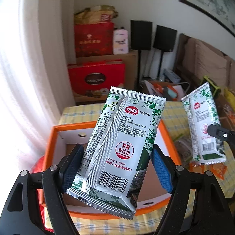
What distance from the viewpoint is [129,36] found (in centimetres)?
65.9

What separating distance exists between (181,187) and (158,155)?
0.135 ft

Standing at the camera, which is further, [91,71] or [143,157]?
[91,71]

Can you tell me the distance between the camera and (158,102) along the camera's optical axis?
0.430ft

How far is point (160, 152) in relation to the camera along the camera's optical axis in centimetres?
9.5

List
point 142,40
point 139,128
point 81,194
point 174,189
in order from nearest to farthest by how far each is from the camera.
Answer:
point 174,189, point 81,194, point 139,128, point 142,40

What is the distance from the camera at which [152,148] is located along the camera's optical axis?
0.344 feet

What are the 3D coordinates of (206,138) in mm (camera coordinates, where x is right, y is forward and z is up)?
(151, 143, -36)

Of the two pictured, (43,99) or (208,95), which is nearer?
(208,95)

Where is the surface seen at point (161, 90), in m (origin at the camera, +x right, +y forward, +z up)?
(0.310, 0.725, 0.192)

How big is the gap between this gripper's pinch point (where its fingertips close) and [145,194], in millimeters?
147

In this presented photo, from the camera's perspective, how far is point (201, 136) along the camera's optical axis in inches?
6.01

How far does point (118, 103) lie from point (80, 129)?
143mm

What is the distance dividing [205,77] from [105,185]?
0.78 m

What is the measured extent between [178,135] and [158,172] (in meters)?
0.26

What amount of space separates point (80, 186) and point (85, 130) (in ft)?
0.55

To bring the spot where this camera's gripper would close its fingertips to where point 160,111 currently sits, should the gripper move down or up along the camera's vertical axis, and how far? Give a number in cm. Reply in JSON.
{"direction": "up", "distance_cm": 4.0}

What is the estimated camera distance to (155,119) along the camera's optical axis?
0.12m

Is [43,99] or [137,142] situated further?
[43,99]

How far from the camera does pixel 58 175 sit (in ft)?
0.21

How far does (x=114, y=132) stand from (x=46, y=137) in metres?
0.39

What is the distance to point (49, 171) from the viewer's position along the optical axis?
63 millimetres

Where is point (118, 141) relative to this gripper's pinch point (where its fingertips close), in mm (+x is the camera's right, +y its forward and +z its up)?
(2, -27, 11)

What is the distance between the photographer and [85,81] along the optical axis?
570 mm

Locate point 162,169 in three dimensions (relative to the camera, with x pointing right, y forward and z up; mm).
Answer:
(36, 79, -42)

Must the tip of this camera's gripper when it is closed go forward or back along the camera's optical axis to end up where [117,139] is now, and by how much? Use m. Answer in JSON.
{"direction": "back", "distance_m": 0.026}

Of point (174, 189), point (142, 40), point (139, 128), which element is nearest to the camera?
point (174, 189)
